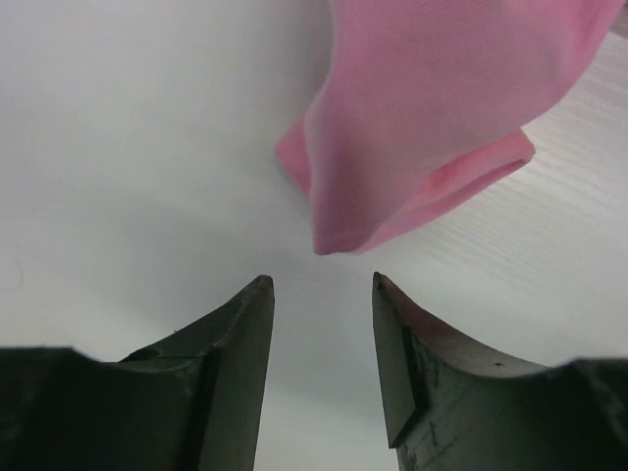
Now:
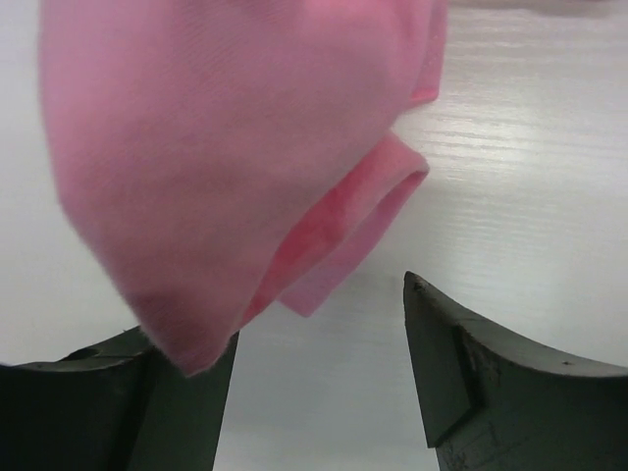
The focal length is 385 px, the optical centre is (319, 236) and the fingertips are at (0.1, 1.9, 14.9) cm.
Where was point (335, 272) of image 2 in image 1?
[403, 224]
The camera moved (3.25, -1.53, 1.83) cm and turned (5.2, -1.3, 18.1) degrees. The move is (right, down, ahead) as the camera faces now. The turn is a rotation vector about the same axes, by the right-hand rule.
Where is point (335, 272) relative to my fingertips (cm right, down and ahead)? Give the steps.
Match in image 1: (403, 224)
Lens distortion: small
Without the rotation = (403, 224) rotated by (-5.2, 1.3, -18.1) degrees = (409, 231)
Disparity in x = 409 - 335 = 74 px
Pixels from centre = 409 - 319 = 90 px
Depth = (focal length × move right - pixels from centre × move ahead) / disparity = (385 × 3.25 - 90 × 1.83) / 74 = (1251.25 - 164.7) / 74 = 1086.55 / 74 = 14.7 cm
Right of the camera = (x - centre x) × depth / focal length = (335 - 319) × 14.7 / 385 = 0.6 cm
Down from the camera = (y - centre y) × depth / focal length = (272 - 236) × 14.7 / 385 = 1.4 cm
From the fingertips = (right, down, depth) - fingertips = (0.6, 1.4, 14.7) - (0.1, 1.9, 14.9) = (0.5, -0.5, -0.2) cm
Between the fingers? yes
